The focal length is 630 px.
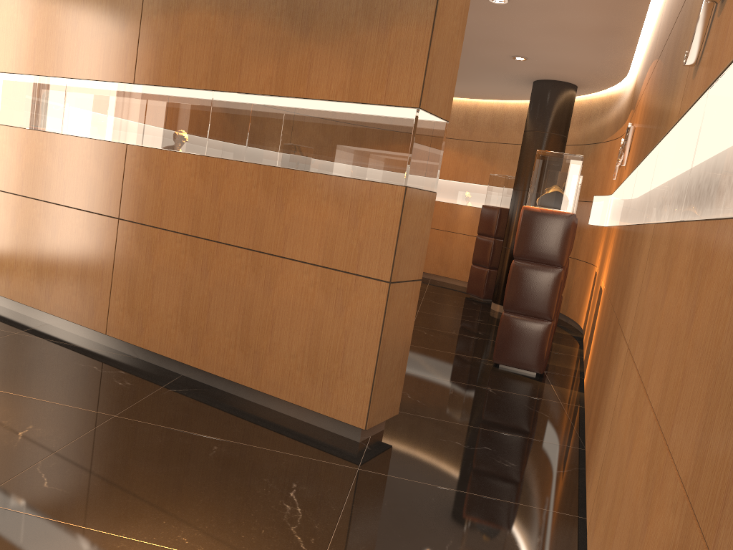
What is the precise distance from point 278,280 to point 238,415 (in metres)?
0.81

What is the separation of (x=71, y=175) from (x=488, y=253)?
6.73 meters

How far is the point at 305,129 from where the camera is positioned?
11.9ft

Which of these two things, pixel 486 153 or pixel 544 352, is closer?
pixel 544 352

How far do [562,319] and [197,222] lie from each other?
22.2ft

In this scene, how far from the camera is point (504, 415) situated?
14.7ft

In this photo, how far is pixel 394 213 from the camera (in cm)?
336

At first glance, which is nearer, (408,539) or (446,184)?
(408,539)

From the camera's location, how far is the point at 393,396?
12.2 ft

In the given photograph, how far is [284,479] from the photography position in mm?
2987

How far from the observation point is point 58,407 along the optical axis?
3.39m

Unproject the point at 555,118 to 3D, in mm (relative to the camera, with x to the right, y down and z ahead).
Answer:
(2612, -2158, 8758)

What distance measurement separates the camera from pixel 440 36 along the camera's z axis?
3303mm

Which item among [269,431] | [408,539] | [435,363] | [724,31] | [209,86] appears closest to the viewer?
[724,31]

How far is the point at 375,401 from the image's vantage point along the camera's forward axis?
11.5 ft

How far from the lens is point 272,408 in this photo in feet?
12.7

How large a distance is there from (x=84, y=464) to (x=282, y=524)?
3.14ft

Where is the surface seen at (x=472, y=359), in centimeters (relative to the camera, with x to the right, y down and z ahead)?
(100, 80, 600)

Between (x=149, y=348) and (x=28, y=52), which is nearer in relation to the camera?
(x=149, y=348)

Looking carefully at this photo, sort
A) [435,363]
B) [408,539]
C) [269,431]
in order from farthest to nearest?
1. [435,363]
2. [269,431]
3. [408,539]

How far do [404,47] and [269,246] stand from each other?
136 cm

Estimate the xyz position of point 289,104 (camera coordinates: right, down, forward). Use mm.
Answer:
(-445, -983, 3671)

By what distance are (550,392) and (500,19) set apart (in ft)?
12.2
